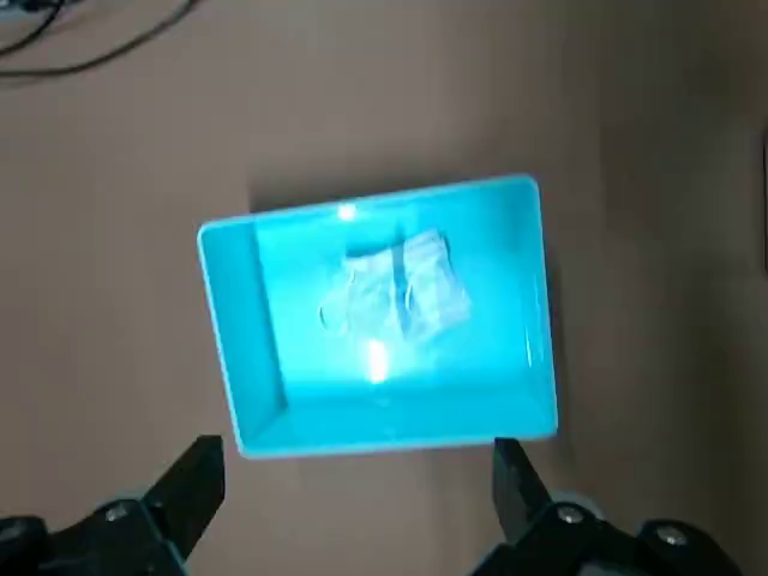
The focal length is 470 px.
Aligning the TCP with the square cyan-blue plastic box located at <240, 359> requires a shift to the left.
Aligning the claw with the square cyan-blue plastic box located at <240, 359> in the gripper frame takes 0.150 m to the left and 0.059 m down.
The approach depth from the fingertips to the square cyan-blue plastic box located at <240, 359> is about 0.326 m.
